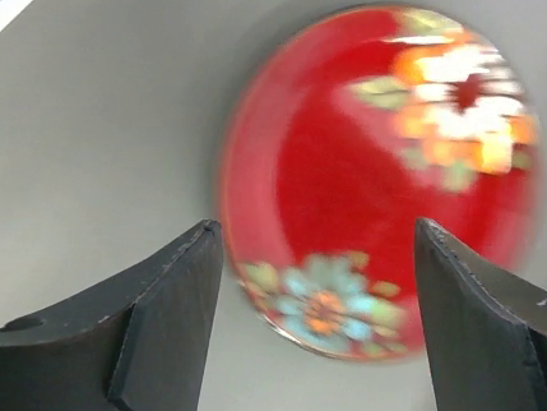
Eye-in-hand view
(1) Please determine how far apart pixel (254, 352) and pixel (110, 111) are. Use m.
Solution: 0.121 m
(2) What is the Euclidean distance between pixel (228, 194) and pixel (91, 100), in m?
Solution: 0.065 m
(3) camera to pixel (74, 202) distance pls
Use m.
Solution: 0.201 m
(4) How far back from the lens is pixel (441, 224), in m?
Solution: 0.240 m
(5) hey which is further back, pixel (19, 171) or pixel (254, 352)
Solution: pixel (254, 352)
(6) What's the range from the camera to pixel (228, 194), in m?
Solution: 0.206 m
